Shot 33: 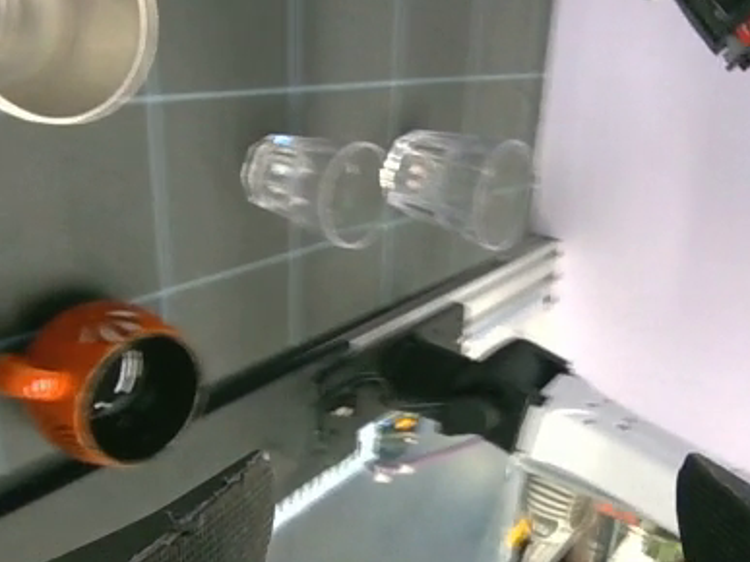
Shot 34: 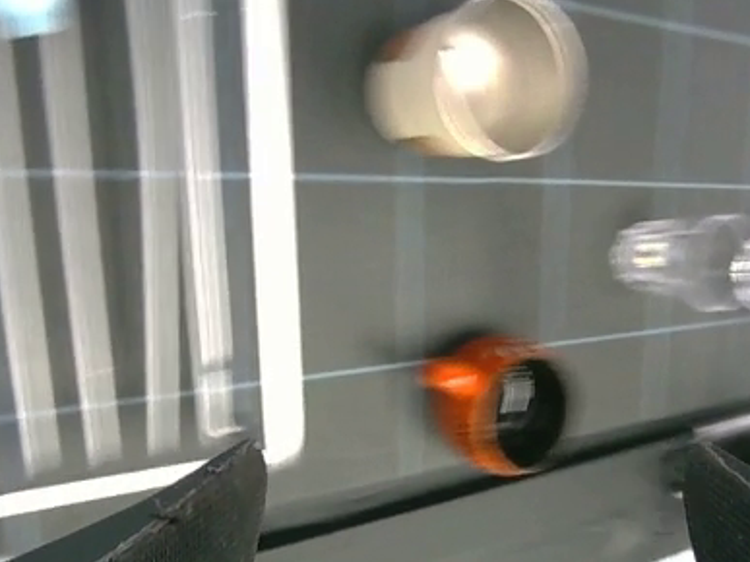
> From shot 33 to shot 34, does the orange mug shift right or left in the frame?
right
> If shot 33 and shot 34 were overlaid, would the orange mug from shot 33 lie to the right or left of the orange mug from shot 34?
left
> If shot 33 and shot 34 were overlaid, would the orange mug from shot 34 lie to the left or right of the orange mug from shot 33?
right
